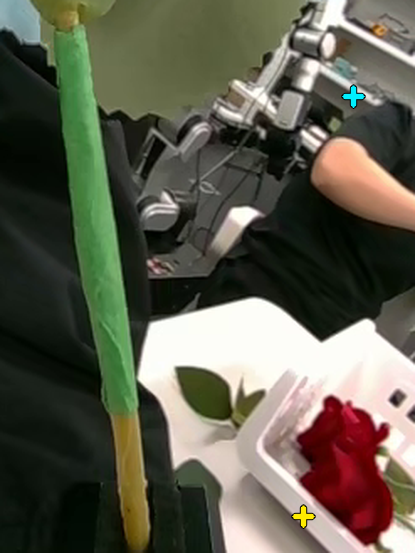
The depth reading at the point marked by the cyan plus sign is 521 cm.
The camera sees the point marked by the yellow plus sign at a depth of 61 cm.
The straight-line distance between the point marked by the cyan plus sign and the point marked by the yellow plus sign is 501 cm.
